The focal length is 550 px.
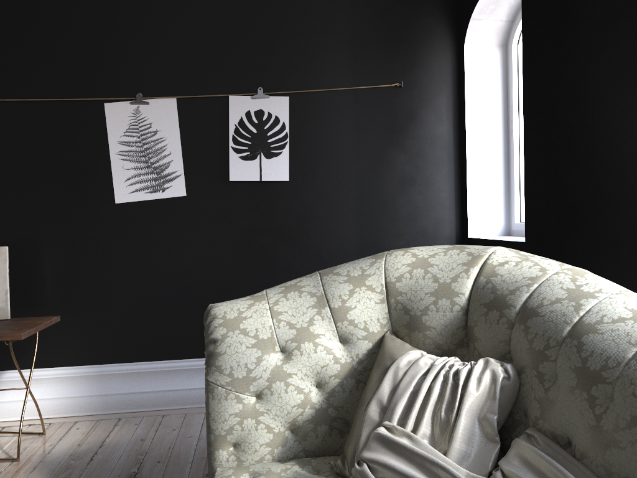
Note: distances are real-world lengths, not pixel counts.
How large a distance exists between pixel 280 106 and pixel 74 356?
7.15 ft

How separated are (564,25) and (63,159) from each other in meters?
3.04

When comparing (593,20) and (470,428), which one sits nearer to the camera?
(470,428)

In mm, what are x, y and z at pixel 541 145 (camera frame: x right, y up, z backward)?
(1135, 529, -2807)

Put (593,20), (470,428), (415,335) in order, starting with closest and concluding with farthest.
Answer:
(470,428)
(415,335)
(593,20)

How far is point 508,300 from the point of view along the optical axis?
1.69 m

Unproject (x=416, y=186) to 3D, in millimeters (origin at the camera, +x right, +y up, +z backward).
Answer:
(689, 447, -3879)

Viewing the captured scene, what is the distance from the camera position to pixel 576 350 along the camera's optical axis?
1.39 m

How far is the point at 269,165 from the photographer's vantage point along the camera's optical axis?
374 centimetres

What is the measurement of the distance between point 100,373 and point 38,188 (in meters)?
1.29

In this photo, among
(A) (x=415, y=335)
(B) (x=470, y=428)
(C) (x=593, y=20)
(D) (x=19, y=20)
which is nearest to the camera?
(B) (x=470, y=428)

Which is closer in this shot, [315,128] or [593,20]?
[593,20]

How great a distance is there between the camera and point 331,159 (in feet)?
12.5

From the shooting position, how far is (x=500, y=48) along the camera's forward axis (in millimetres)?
3795

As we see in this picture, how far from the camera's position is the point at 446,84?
3865 millimetres

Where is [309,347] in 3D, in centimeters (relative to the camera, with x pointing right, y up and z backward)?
(-3, -35, -196)

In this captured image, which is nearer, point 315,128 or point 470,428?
point 470,428

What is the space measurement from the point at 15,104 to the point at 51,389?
187cm

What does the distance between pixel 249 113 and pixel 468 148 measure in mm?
1519

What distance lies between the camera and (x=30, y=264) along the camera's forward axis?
11.9ft

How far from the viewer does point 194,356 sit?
3774 millimetres

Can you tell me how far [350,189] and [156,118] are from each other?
1.38 m

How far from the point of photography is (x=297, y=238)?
3807mm
